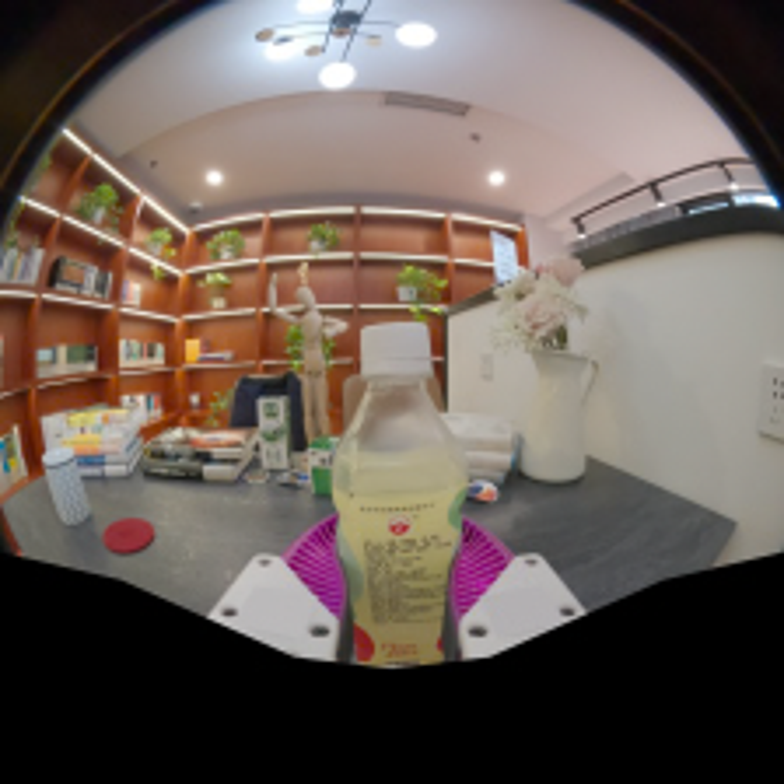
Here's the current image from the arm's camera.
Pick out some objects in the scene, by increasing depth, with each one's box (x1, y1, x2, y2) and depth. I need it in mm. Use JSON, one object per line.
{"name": "pink white flower bouquet", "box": [494, 259, 588, 350], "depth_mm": 402}
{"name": "white pitcher vase", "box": [522, 350, 598, 483], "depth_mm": 430}
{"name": "wooden mannequin figure", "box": [270, 262, 350, 444], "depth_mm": 505}
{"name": "white green box", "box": [256, 396, 290, 469], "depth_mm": 515}
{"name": "green potted plant", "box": [147, 228, 175, 259], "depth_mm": 1647}
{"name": "green potted plant", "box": [206, 228, 245, 259], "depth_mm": 2086}
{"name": "green potted plant", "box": [200, 273, 231, 308], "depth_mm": 2158}
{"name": "green potted plant", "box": [308, 220, 340, 256], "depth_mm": 2260}
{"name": "green potted plant", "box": [203, 388, 234, 427], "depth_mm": 2362}
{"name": "green potted plant", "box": [396, 266, 448, 322], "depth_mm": 2384}

